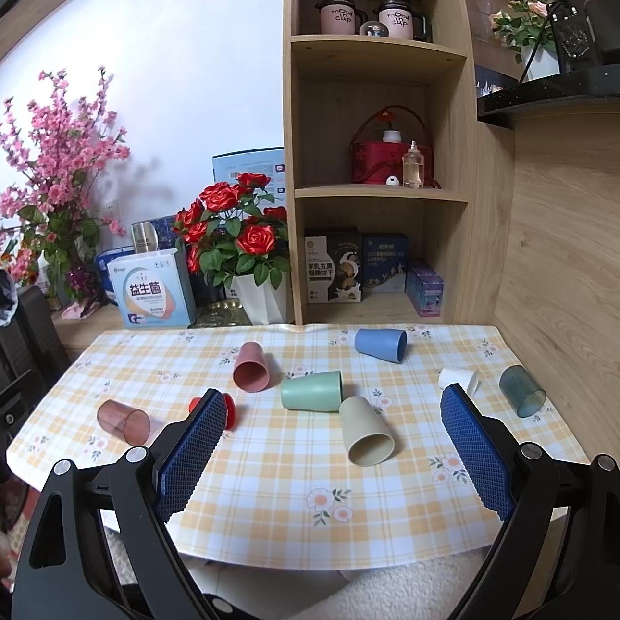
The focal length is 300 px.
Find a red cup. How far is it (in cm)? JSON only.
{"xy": [129, 423], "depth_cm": 39.7}
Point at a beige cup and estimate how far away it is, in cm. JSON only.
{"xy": [369, 426], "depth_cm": 40.6}
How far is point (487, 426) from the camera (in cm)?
8.2
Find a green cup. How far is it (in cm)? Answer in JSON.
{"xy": [313, 393], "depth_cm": 49.4}
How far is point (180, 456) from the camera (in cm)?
7.4
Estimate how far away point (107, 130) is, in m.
0.78
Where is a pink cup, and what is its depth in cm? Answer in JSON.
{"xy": [252, 371], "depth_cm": 60.3}
